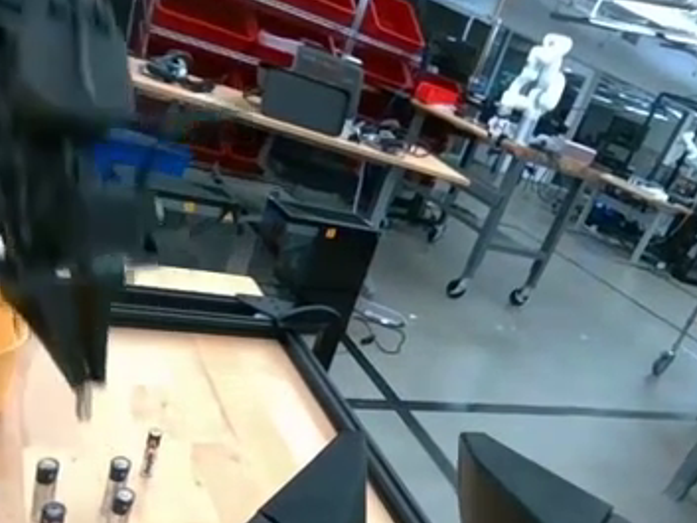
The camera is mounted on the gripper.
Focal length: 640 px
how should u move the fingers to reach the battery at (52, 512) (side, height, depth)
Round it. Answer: Move the gripper 8 inches to the left, 7 inches down and 9 inches forward.
